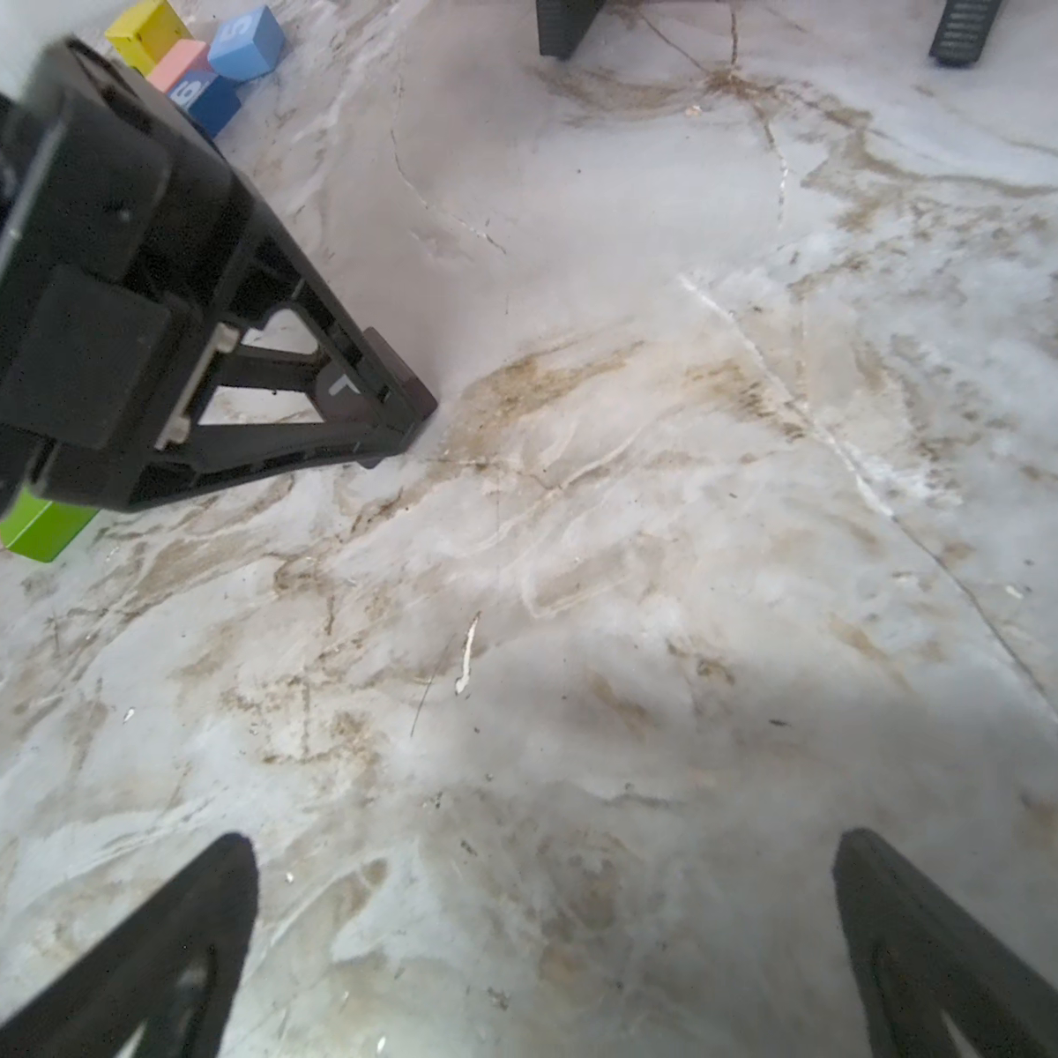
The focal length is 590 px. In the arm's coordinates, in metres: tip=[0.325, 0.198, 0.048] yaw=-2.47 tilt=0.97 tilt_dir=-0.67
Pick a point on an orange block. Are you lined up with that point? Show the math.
Orange block: pixel (186, 56)
Going straight down, the gripper lands at: (604, 861)
Error right in the picture ≈ -0.203 m
Error up in the picture ≈ 0.346 m
Picture right, in the arm's axes = (cos(yaw), sin(yaw)) = (cos(-2.47), sin(-2.47)) = (-0.783, -0.622)
Picture up, in the arm's axes = (-sin(yaw), cos(yaw)) = (0.622, -0.783)
Move = error right * picture right + error up * picture up = -0.203 * (-0.783, -0.622) + 0.346 * (0.622, -0.783) = (0.374, -0.145) m
Goal = tip + move = (0.325, 0.198) + (0.374, -0.145) = (0.699, 0.053) m
Distance to move = sqrt(0.374^2 + (-0.145)^2) = 0.401 m
Lined up (within 0.02 m)? 0.401 >= 0.02, so no
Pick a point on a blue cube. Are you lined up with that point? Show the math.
Blue cube: pixel (245, 53)
Going straight down, the gripper lands at: (604, 861)
Error right in the picture ≈ -0.165 m
Error up in the picture ≈ 0.334 m
Picture right, in the arm's axes = (cos(yaw), sin(yaw)) = (cos(-2.47), sin(-2.47)) = (-0.783, -0.622)
Picture up, in the arm's axes = (-sin(yaw), cos(yaw)) = (0.622, -0.783)
Move = error right * picture right + error up * picture up = -0.165 * (-0.783, -0.622) + 0.334 * (0.622, -0.783) = (0.337, -0.159) m
Goal = tip + move = (0.325, 0.198) + (0.337, -0.159) = (0.662, 0.039) m
Distance to move = sqrt(0.337^2 + (-0.159)^2) = 0.373 m
Lined up (within 0.02 m)? 0.373 >= 0.02, so no
